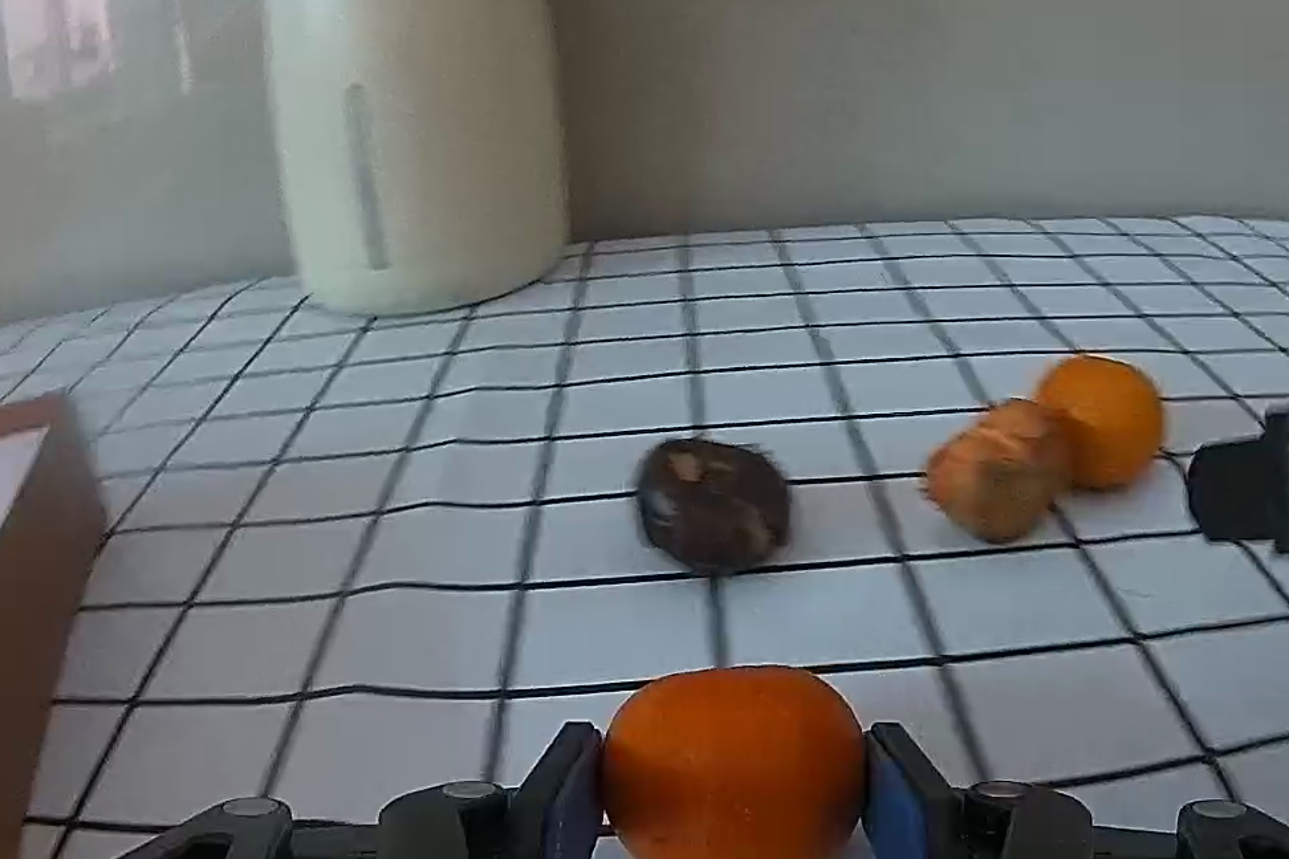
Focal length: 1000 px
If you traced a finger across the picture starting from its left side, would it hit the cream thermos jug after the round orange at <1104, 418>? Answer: no
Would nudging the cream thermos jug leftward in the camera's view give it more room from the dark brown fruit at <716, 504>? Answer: yes
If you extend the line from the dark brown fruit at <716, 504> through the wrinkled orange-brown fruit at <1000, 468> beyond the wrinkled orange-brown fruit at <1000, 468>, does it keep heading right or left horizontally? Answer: right
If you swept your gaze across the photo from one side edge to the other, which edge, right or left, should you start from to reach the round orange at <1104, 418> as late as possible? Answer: left
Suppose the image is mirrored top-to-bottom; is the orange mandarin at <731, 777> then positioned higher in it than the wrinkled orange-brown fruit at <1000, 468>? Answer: yes
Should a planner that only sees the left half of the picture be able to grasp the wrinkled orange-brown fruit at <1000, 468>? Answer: no
